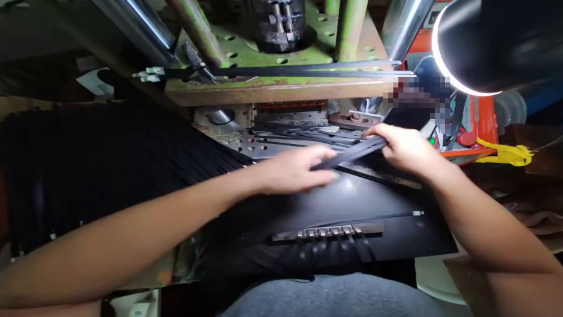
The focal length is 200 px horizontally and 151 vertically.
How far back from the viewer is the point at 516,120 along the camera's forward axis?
785 mm

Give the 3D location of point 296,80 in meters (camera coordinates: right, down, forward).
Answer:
(0.019, -0.115, 0.234)

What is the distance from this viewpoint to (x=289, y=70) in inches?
9.59

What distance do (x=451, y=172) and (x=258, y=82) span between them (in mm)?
276

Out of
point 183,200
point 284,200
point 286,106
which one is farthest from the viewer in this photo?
point 286,106

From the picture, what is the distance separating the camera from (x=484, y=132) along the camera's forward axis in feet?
1.297

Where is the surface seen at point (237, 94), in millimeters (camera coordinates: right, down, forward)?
(-46, -94, 246)

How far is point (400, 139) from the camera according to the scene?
24.5 cm

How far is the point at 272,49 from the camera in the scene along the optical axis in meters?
0.300

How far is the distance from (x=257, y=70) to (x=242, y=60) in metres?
0.031

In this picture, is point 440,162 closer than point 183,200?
No

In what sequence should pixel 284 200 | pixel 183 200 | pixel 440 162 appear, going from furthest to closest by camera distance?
pixel 284 200 > pixel 440 162 > pixel 183 200

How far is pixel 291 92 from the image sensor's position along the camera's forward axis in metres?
0.240

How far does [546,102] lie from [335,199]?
4.378ft

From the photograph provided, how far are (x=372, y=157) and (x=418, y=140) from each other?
0.361 feet

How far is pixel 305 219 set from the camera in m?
0.322

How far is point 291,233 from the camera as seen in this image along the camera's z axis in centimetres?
30.0

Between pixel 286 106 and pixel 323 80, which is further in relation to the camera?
pixel 286 106

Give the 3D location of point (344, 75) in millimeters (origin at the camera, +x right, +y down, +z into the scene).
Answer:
(74, -126, 229)

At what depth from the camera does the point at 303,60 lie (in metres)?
0.251

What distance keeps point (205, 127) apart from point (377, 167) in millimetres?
374

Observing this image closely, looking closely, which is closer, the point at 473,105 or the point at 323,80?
the point at 323,80

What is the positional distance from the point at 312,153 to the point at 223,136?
25.9 cm
